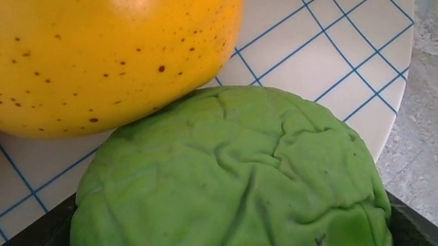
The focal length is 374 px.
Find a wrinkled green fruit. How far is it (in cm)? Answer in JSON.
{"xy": [226, 201], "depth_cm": 6.7}
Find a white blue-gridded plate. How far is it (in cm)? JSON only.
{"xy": [330, 31], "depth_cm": 14.9}
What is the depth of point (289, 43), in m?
0.14
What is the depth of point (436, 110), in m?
0.16
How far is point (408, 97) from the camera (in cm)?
16.1
